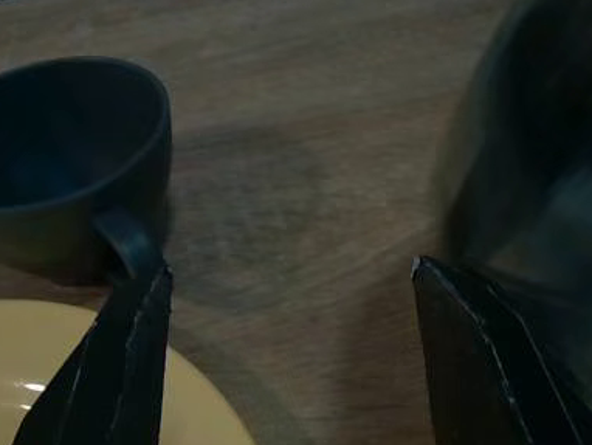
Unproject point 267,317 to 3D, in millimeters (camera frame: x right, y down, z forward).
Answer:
(-11, 33, 223)

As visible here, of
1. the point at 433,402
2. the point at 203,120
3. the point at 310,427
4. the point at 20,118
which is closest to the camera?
the point at 433,402

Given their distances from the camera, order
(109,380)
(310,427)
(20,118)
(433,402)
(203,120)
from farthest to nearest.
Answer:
(203,120), (20,118), (310,427), (433,402), (109,380)

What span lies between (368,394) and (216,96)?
192mm

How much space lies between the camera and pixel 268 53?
1.202 feet

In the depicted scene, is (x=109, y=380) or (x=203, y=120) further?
(x=203, y=120)

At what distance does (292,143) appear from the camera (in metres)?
0.299

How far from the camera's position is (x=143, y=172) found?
0.204 meters

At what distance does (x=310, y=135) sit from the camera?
303mm

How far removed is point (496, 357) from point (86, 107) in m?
0.216

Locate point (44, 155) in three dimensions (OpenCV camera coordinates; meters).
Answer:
(-0.107, -0.028, 0.257)

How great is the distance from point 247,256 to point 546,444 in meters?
0.182

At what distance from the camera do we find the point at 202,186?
0.911ft

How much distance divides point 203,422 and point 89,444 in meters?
0.114

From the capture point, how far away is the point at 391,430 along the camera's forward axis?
0.622 feet

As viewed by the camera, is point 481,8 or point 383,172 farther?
point 481,8

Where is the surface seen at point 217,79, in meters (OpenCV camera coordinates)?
(-0.044, -0.080, 0.347)

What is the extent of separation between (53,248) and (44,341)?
33mm

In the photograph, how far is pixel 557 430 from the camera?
71 millimetres

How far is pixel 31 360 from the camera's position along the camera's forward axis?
19.4 centimetres

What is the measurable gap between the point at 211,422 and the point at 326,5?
31.5cm

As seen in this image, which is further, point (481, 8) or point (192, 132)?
point (481, 8)

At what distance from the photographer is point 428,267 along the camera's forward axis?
0.336 ft
